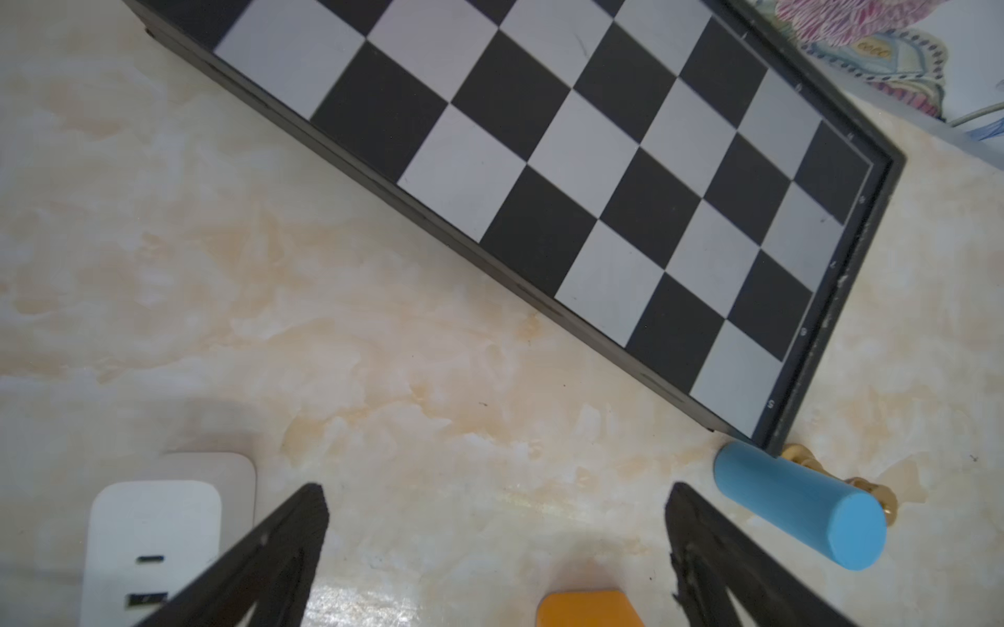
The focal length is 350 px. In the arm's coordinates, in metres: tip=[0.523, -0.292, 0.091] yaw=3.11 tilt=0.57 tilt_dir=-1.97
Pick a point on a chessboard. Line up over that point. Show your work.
Chessboard: pixel (597, 162)
Going straight down, the gripper lands at: (463, 429)
Offset right in the picture: about 0.051 m
Offset up in the picture: about 0.108 m
Picture right, in the arm's axes = (cos(yaw), sin(yaw)) = (cos(3.11), sin(3.11)) = (-1.000, 0.032)
Picture up, in the arm's axes = (-sin(yaw), cos(yaw)) = (-0.032, -1.000)
Move = offset right * picture right + offset up * picture up = 0.051 * (-1.000, 0.032) + 0.108 * (-0.032, -1.000) = (-0.054, -0.106) m
Goal = tip + move = (0.523, -0.292) + (-0.054, -0.106) = (0.469, -0.398) m
Distance to move = sqrt((-0.054)^2 + (-0.106)^2) = 0.119 m
Lined up before the move (within 0.02 m)? 0.119 >= 0.02, so no
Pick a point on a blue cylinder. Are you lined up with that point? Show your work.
Blue cylinder: pixel (799, 504)
Going straight down, the gripper lands at: (463, 429)
Offset right in the picture: about 0.138 m
Offset up in the picture: about -0.027 m
Picture right, in the arm's axes = (cos(yaw), sin(yaw)) = (cos(3.11), sin(3.11)) = (-1.000, 0.032)
Picture up, in the arm's axes = (-sin(yaw), cos(yaw)) = (-0.032, -1.000)
Move = offset right * picture right + offset up * picture up = 0.138 * (-1.000, 0.032) + (-0.027) * (-0.032, -1.000) = (-0.137, 0.031) m
Goal = tip + move = (0.523, -0.292) + (-0.137, 0.031) = (0.386, -0.261) m
Distance to move = sqrt((-0.137)^2 + 0.031^2) = 0.140 m
Lined up (within 0.02 m)? 0.140 >= 0.02, so no
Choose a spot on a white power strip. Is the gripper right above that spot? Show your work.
White power strip: pixel (158, 526)
Going straight down, the gripper lands at: (463, 429)
Offset right in the picture: about -0.108 m
Offset up in the picture: about -0.018 m
Picture right, in the arm's axes = (cos(yaw), sin(yaw)) = (cos(3.11), sin(3.11)) = (-1.000, 0.032)
Picture up, in the arm's axes = (-sin(yaw), cos(yaw)) = (-0.032, -1.000)
Move = offset right * picture right + offset up * picture up = -0.108 * (-1.000, 0.032) + (-0.018) * (-0.032, -1.000) = (0.109, 0.015) m
Goal = tip + move = (0.523, -0.292) + (0.109, 0.015) = (0.632, -0.277) m
Distance to move = sqrt(0.109^2 + 0.015^2) = 0.110 m
Lined up (within 0.02 m)? 0.110 >= 0.02, so no
